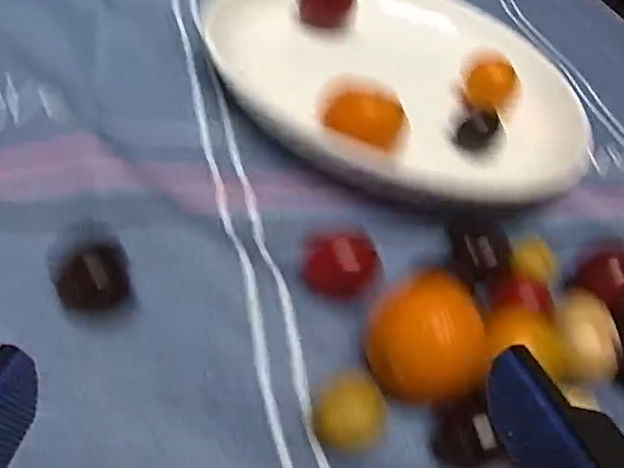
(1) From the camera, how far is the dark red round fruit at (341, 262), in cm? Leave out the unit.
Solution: 22.7
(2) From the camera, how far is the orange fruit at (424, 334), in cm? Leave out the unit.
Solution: 18.9
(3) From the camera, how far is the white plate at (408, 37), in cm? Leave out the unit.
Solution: 42.0
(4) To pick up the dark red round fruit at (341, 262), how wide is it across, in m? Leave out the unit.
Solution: 0.031
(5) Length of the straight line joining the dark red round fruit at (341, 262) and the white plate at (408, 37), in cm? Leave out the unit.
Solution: 25.4
